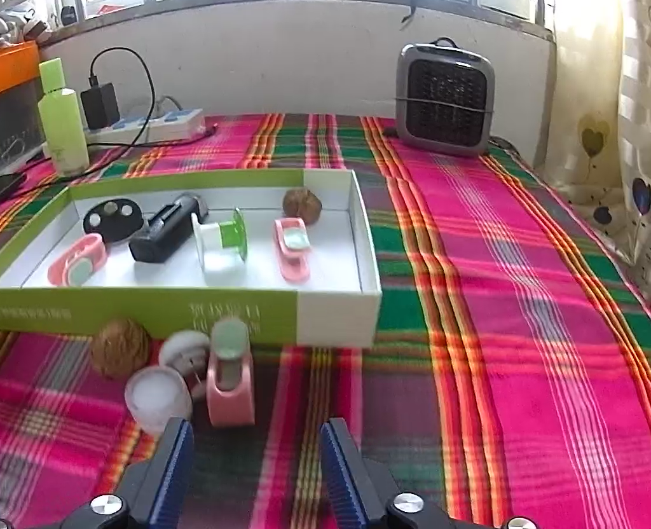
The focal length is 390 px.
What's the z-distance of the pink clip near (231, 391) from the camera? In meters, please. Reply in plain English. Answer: Looks like 0.144 m.
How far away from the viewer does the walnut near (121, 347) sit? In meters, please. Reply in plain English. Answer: It's 0.157 m away.
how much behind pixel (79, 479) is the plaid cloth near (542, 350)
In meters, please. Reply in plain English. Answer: Looks like 0.077 m.
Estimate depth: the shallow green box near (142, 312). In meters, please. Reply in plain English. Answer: Estimated at 0.175 m.
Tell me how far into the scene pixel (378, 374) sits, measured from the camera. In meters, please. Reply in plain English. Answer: That's 0.180 m.
